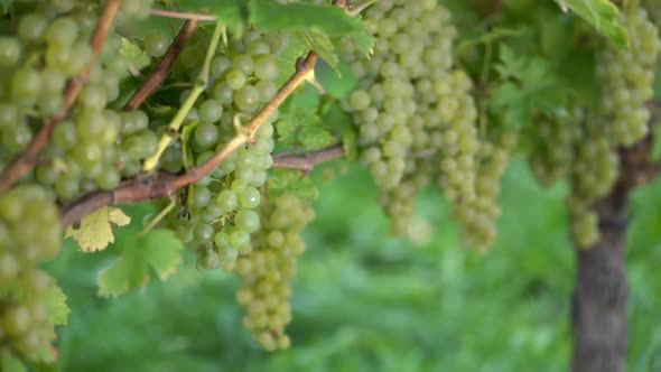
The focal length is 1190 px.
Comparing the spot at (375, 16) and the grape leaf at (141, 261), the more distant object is the spot at (375, 16).
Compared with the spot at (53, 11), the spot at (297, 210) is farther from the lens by 318 millimeters.
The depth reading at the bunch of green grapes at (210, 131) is 784 millimeters.
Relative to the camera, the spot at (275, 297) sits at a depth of 1044 millimeters.
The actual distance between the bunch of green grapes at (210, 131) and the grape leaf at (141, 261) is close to 96 millimeters.
